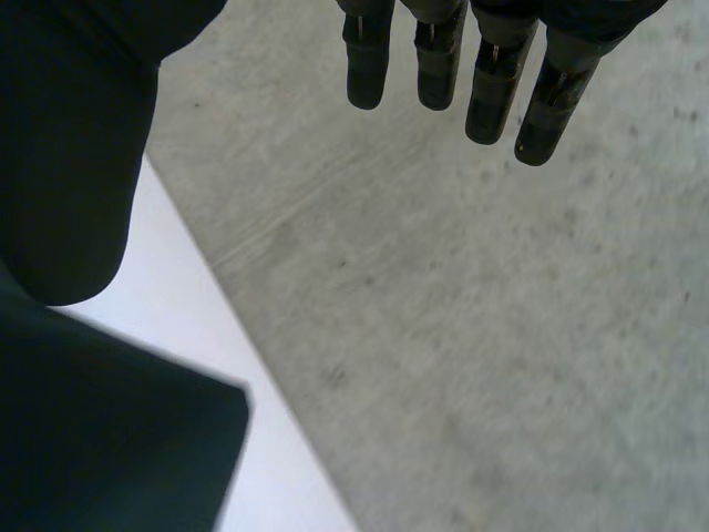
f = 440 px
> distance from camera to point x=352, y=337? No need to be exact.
532 mm
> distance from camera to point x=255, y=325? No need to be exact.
558 mm
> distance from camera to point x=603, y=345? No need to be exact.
475 mm
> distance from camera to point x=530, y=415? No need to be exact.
482 mm
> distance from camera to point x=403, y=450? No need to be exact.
505 mm
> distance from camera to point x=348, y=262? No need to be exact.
544 mm
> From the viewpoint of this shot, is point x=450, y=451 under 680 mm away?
Yes
